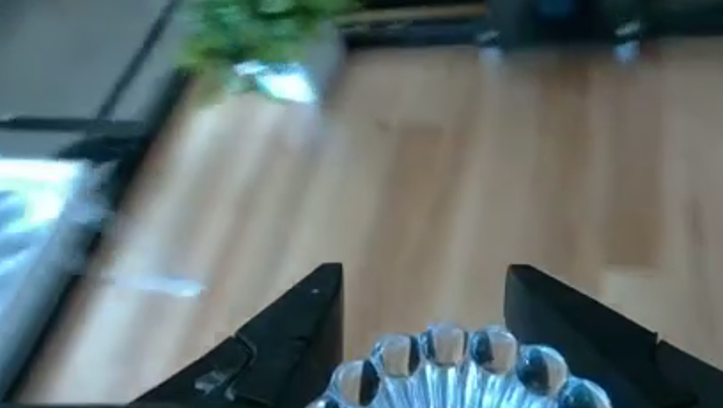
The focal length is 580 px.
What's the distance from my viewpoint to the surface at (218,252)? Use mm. 464 mm
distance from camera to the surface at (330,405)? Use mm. 76 mm
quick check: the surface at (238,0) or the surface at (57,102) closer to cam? The surface at (238,0)
